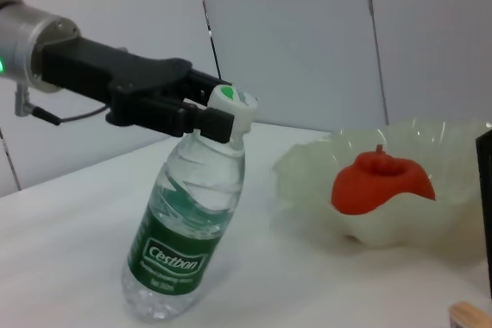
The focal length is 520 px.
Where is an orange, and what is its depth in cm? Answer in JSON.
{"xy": [380, 182], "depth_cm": 43.1}
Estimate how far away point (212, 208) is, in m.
0.349
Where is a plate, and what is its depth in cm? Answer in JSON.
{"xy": [423, 230], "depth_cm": 39.8}
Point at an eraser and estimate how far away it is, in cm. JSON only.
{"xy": [468, 324], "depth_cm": 27.7}
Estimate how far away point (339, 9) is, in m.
0.684
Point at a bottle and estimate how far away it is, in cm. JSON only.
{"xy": [186, 226], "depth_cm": 34.8}
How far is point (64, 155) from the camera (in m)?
0.887
